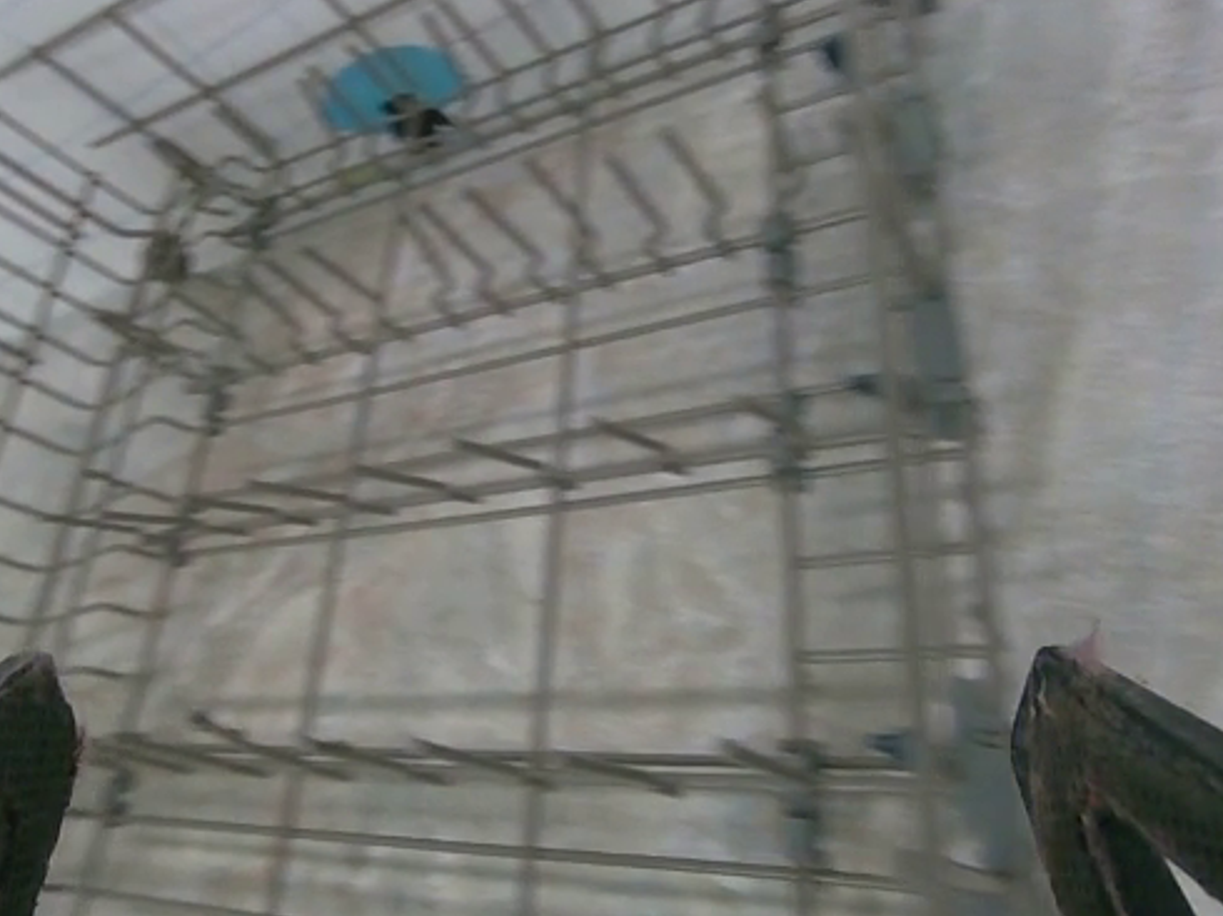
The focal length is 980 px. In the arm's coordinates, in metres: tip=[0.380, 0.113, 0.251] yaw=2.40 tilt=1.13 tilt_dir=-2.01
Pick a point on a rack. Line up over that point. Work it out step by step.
Rack: at (537, 285)
Going straight down, the gripper lands at: (1013, 887)
Gap right in the image ≈ -0.145 m
Gap up in the image ≈ 0.258 m
Image right, in the arm's axes = (cos(yaw), sin(yaw)) = (cos(2.40), sin(2.40)) = (-0.737, 0.675)
Image up, in the arm's axes = (-sin(yaw), cos(yaw)) = (-0.675, -0.737)
Move = gap right × image right + gap up × image up = -0.145 × (-0.737, 0.675) + 0.258 × (-0.675, -0.737) = (-0.067, -0.288) m
Goal = tip + move = (0.380, 0.113) + (-0.067, -0.288) = (0.313, -0.175) m
Distance to move = √((-0.067)² + (-0.288)²) = 0.296 m
Lined up to begin with (within 0.02 m)? 0.296 ≥ 0.02, so no
